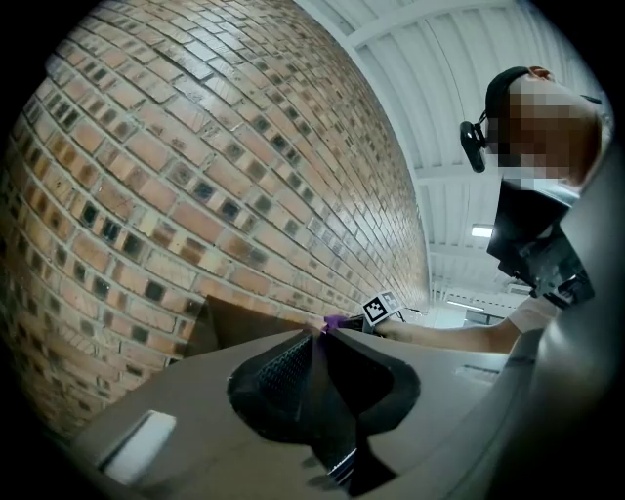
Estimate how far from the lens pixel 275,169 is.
369 mm
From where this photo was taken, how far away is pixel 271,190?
372 mm
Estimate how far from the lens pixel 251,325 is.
270 mm
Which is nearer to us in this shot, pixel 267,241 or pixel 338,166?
Pixel 267,241
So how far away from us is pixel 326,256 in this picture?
540 mm
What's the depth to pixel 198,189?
257 mm
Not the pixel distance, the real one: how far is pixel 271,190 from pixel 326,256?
294 mm
